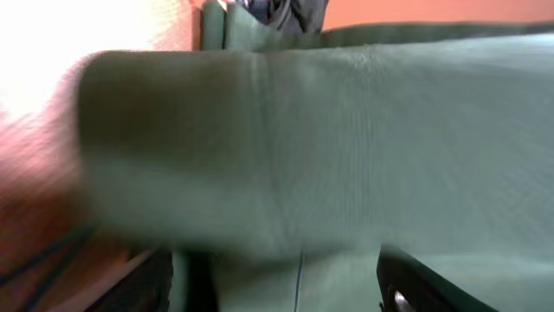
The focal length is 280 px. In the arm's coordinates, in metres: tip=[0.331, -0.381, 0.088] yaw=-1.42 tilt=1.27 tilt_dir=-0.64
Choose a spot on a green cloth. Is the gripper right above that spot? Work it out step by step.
Green cloth: pixel (325, 152)
Going straight down, the gripper lands at: (81, 247)
Offset right in the picture ≈ 0.024 m
Offset up in the picture ≈ 0.042 m
Picture right, in the arm's axes = (cos(yaw), sin(yaw)) = (cos(-1.42), sin(-1.42)) = (0.150, -0.989)
Picture up, in the arm's axes = (-sin(yaw), cos(yaw)) = (0.989, 0.150)
Move = offset right · picture right + offset up · picture up = 0.024 · (0.150, -0.989) + 0.042 · (0.989, 0.150) = (0.045, -0.017) m
Goal = tip + move = (0.331, -0.381) + (0.045, -0.017) = (0.376, -0.398) m
Length of the move = √(0.045² + (-0.017)²) = 0.048 m
Lined up (within 0.02 m)? 0.048 ≥ 0.02, so no
